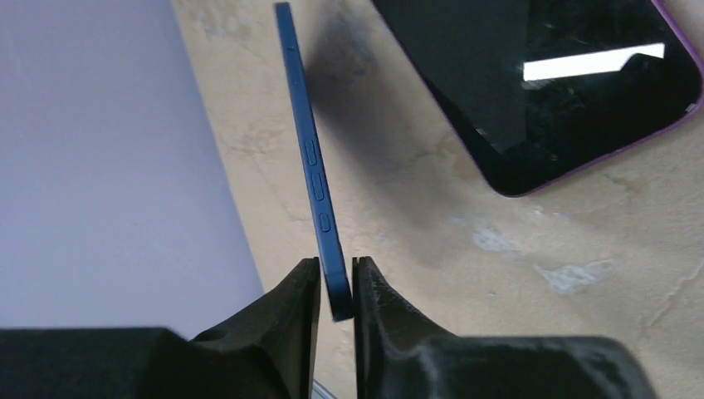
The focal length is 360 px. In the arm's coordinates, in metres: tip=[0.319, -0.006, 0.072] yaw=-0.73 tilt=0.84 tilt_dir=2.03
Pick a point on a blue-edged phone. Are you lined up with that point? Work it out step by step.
Blue-edged phone: at (314, 168)
Going straight down, the gripper lands at: (428, 207)
Gap right in the picture ≈ -0.015 m
Gap up in the picture ≈ 0.038 m
Picture right, in the arm's axes = (cos(yaw), sin(yaw)) = (cos(-0.73), sin(-0.73)) = (0.745, -0.667)
Picture up, in the arm's axes = (-sin(yaw), cos(yaw)) = (0.667, 0.745)
Move = gap right * picture right + gap up * picture up = -0.015 * (0.745, -0.667) + 0.038 * (0.667, 0.745) = (0.014, 0.038) m
Target = tip + move = (0.319, -0.006) + (0.014, 0.038) = (0.333, 0.032) m
Length of the move = sqrt(0.014^2 + 0.038^2) = 0.040 m
Lined up (within 0.02 m)? 0.040 >= 0.02, so no
